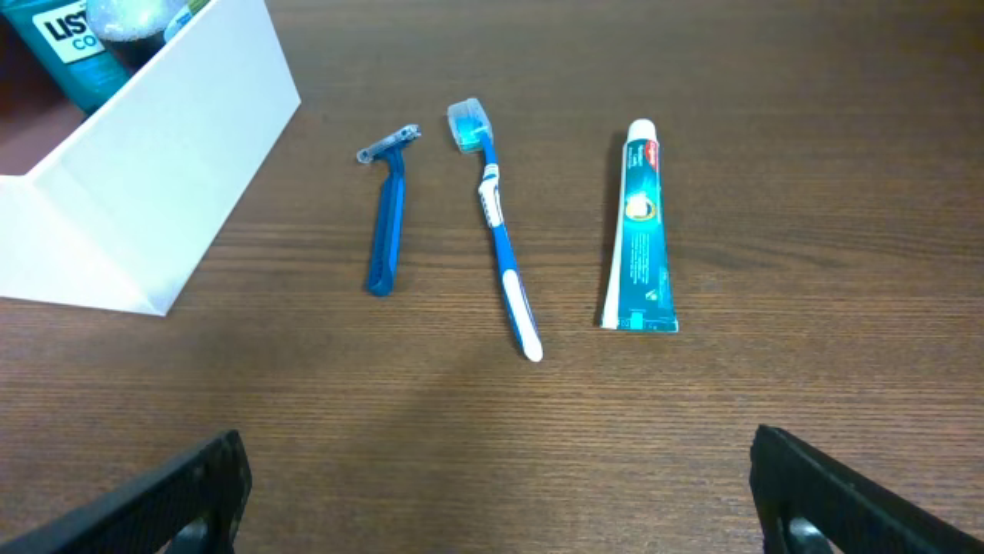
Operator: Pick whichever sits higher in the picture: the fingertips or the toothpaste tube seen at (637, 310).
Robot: In the picture, the toothpaste tube seen at (637, 310) appears higher than the fingertips.
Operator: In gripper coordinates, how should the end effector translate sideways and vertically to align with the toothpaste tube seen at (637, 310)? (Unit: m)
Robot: The alignment correction needed for the toothpaste tube seen at (637, 310) in the end effector's frame is 0.073 m right and 0.046 m down.
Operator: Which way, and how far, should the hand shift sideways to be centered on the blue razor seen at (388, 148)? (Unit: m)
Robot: 0.067 m left, approximately.
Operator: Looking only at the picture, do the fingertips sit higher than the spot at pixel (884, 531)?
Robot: Yes.
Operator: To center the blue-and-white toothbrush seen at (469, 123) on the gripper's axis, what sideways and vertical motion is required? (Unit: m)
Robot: Move the gripper 0.014 m left and 0.026 m up.
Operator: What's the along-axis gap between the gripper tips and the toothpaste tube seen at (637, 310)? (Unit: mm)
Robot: Estimated 145 mm.
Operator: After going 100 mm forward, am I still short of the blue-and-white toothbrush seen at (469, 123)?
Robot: Yes.
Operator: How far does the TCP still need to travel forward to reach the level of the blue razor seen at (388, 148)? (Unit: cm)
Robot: Still 26.2 cm.
